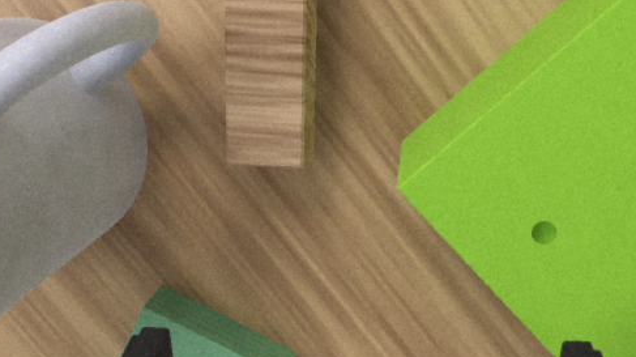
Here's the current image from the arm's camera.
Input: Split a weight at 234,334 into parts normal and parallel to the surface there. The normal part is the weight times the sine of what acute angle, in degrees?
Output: 0
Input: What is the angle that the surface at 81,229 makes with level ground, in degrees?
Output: 90
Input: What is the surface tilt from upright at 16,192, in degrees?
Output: 0
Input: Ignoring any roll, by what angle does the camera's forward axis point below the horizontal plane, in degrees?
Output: 70
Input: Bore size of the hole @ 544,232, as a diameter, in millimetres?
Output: 6
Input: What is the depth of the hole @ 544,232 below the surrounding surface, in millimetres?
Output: 4
